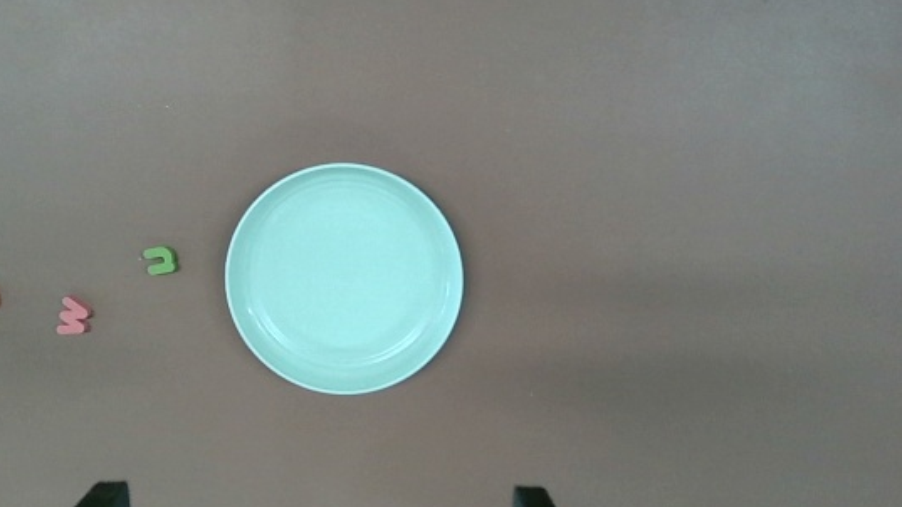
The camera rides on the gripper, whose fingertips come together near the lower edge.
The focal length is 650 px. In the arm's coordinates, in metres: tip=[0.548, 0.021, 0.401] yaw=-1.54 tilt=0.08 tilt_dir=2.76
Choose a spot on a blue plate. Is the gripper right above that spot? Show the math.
Blue plate: pixel (345, 269)
Where the gripper would land: (367, 246)
Offset right in the picture ≈ -0.020 m
Offset up in the picture ≈ -0.019 m
Picture right, in the arm's axes = (cos(yaw), sin(yaw)) = (cos(-1.54), sin(-1.54)) = (0.031, -1.000)
Picture up, in the arm's axes = (-sin(yaw), cos(yaw)) = (1.000, 0.031)
Move = offset right × picture right + offset up × picture up = -0.020 × (0.031, -1.000) + (-0.019) × (1.000, 0.031) = (-0.020, 0.019) m
Target = tip + move = (0.548, 0.021) + (-0.020, 0.019) = (0.528, 0.040) m
Length of the move = √((-0.020)² + 0.019²) = 0.028 m
Lined up (within 0.02 m)? 0.028 ≥ 0.02, so no
